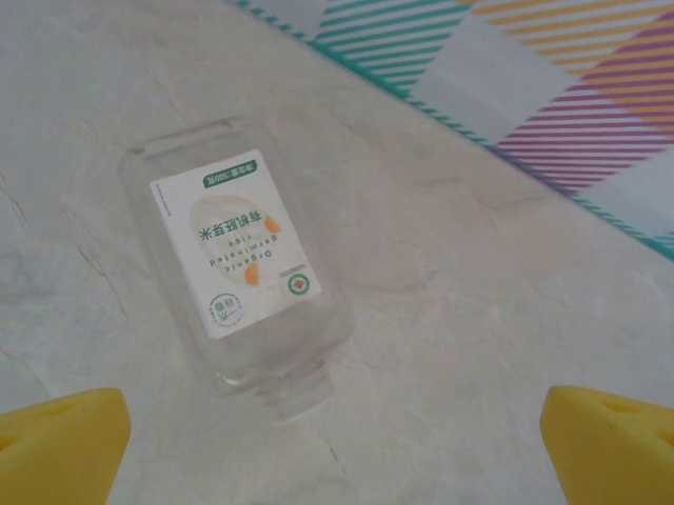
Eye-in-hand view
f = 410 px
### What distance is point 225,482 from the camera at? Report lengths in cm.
Estimated at 23.0 centimeters.

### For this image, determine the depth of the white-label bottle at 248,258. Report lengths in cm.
Approximately 21.2 centimeters.

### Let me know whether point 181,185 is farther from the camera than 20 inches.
no

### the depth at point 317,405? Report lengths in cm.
25.4 centimeters, roughly.

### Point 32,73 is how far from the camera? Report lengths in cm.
The depth is 25.6 centimeters.

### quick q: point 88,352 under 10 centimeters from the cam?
no

